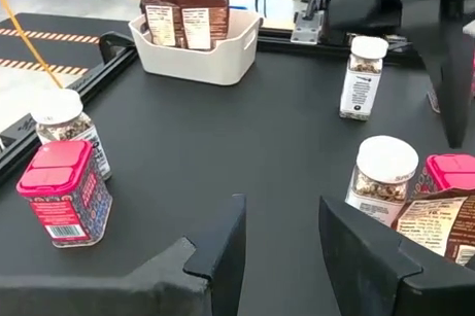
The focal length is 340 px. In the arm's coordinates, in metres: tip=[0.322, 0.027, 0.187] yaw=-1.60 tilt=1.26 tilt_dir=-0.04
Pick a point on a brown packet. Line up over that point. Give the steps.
Brown packet: pixel (454, 223)
Going straight down, the gripper lands: below the image
Error right in the image: about 0.142 m
Error up in the image: about 0.089 m
Image right, in the arm's axes = (cos(yaw), sin(yaw)) = (cos(-1.60), sin(-1.60)) = (-0.029, -1.000)
Image up, in the arm's axes = (-sin(yaw), cos(yaw)) = (1.000, -0.029)
Move = error right * image right + error up * image up = 0.142 * (-0.029, -1.000) + 0.089 * (1.000, -0.029) = (0.085, -0.145) m
Target = tip + move = (0.322, 0.027) + (0.085, -0.145) = (0.407, -0.118) m
Distance to move = sqrt(0.085^2 + (-0.145)^2) = 0.168 m
Already lined up (within 0.02 m)? 0.168 >= 0.02, so no
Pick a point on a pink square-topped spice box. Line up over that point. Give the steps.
Pink square-topped spice box: pixel (454, 170)
Going straight down, the gripper lands: below the image
Error right in the image: about 0.165 m
Error up in the image: about 0.142 m
Image right, in the arm's axes = (cos(yaw), sin(yaw)) = (cos(-1.60), sin(-1.60)) = (-0.029, -1.000)
Image up, in the arm's axes = (-sin(yaw), cos(yaw)) = (1.000, -0.029)
Move = error right * image right + error up * image up = 0.165 * (-0.029, -1.000) + 0.142 * (1.000, -0.029) = (0.137, -0.169) m
Target = tip + move = (0.322, 0.027) + (0.137, -0.169) = (0.459, -0.142) m
Distance to move = sqrt(0.137^2 + (-0.169)^2) = 0.218 m
Already lined up (within 0.02 m)? 0.218 >= 0.02, so no
